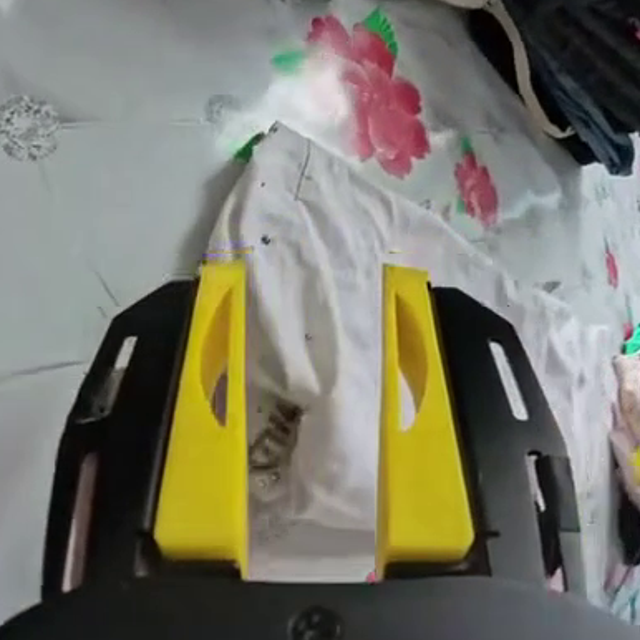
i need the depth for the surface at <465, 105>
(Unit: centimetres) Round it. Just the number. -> 53
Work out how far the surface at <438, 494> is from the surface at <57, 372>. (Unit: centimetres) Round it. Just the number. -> 22
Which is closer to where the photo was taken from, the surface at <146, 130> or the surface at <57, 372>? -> surface at <57, 372>
